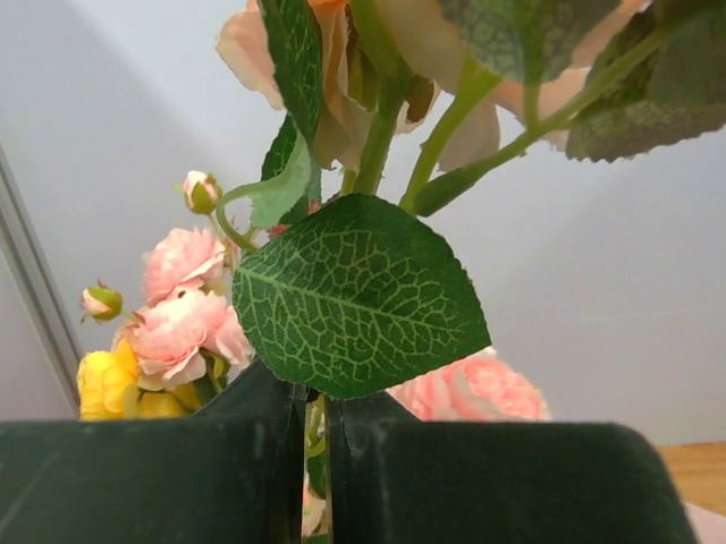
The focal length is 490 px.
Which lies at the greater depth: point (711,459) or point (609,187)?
point (711,459)

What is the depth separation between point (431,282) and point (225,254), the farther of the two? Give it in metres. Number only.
0.266

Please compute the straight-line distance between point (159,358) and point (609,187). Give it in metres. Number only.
0.535

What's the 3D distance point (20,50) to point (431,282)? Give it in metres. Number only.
0.618

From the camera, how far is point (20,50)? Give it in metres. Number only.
0.504

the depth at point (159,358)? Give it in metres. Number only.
0.288

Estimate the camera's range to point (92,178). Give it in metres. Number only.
0.564

